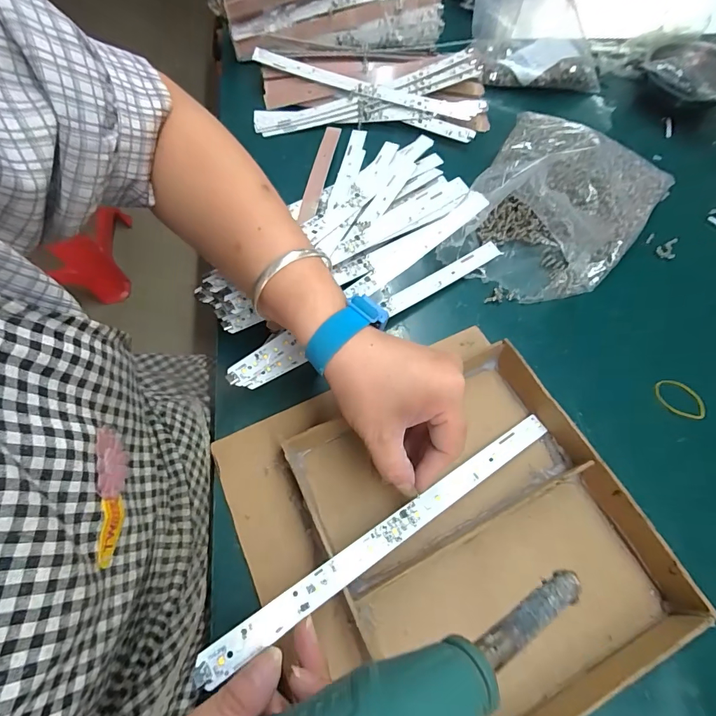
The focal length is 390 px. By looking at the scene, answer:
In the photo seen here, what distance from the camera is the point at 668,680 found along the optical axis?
0.257m

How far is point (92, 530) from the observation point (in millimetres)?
202

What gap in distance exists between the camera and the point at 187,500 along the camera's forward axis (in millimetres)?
322

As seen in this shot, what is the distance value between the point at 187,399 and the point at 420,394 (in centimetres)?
25.5

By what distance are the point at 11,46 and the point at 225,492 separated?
277mm

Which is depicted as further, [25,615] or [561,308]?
[561,308]

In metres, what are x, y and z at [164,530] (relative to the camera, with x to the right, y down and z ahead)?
(-0.149, 0.133, 0.304)

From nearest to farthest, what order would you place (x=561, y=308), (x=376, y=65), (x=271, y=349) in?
(x=271, y=349) < (x=561, y=308) < (x=376, y=65)

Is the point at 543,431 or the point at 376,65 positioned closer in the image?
the point at 543,431

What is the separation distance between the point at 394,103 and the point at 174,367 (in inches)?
16.70

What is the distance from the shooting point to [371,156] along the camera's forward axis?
0.467 m

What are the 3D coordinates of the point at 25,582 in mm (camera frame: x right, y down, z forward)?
(-135, 91, 160)

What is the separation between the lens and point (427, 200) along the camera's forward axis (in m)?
0.424

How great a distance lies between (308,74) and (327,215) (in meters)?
0.246

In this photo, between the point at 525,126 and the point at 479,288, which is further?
the point at 525,126

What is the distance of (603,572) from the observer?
0.283m

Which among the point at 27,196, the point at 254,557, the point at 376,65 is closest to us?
the point at 27,196

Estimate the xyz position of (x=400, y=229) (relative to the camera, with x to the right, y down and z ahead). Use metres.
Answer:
(0.043, -0.130, 0.401)

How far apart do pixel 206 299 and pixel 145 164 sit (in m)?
0.110

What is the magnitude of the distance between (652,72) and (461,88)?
25.1 centimetres

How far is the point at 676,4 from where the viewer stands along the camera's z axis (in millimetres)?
585

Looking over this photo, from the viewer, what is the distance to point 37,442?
7.02 inches

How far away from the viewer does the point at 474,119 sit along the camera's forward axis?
0.502 metres
